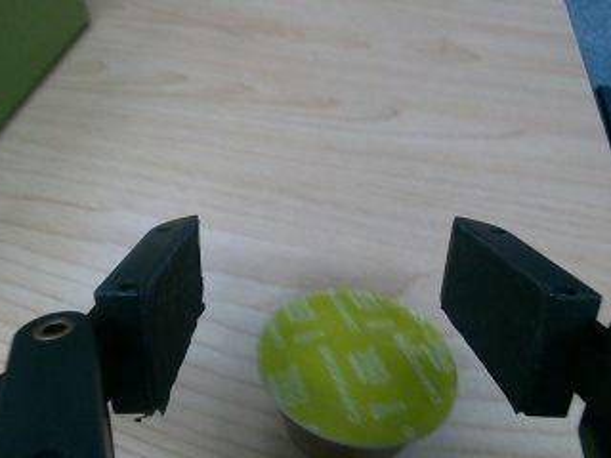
I'm checking: the surface at (526, 397) further than 5 centimetres from the camera? True or false?
true
How far from the camera would you say the surface at (398, 241) is? I need it in centimetres.
The depth is 17.6 centimetres.
Of the surface at (233, 105) and the surface at (367, 289), which lies nearer to the camera?
I'd say the surface at (367, 289).
Compute the depth of the surface at (37, 340) in camera coordinates. I need it in centimetres.
Depth: 6.1 centimetres.
what is distance between the surface at (398, 241) and the surface at (233, 105)
I need it in centimetres.
Approximately 11.2 centimetres.
Find out if the surface at (323, 159) is farther than 30 centimetres from the camera
True or false?
false
Would the surface at (214, 193) be more than 30 centimetres from the camera in this shot? True or false?
false
